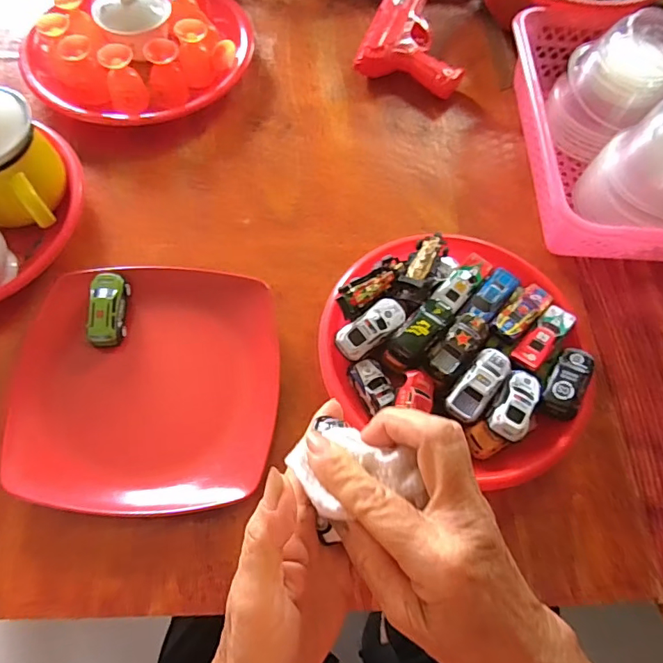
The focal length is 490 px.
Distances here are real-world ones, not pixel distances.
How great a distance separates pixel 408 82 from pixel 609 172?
0.26 m

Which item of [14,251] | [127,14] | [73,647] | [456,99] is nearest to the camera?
[14,251]

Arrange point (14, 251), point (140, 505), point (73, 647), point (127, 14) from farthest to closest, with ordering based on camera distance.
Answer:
1. point (73, 647)
2. point (127, 14)
3. point (14, 251)
4. point (140, 505)

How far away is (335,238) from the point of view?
0.49m

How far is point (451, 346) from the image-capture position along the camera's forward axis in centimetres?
40.1

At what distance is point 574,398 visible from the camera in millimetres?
394

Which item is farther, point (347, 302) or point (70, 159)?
point (70, 159)

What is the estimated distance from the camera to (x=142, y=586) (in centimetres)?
34.9

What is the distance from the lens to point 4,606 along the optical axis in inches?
13.22

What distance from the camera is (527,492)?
0.39 metres

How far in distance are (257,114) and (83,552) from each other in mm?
464

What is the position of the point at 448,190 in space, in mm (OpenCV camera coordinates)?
(123, -150, 523)

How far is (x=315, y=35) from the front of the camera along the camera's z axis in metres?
0.62

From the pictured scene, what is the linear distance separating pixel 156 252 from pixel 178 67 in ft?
0.75

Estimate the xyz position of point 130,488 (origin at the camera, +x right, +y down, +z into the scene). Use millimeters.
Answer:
(-155, 120, 368)

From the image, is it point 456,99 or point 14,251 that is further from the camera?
point 456,99

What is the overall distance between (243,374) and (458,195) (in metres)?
0.30

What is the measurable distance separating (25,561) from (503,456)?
372mm

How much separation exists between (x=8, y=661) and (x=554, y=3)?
1139 mm

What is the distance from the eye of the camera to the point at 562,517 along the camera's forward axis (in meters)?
0.38

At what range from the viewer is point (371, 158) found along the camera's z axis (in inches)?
21.11

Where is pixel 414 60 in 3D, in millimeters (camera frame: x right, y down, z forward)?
(95, -311, 567)

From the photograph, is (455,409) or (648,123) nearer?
(455,409)
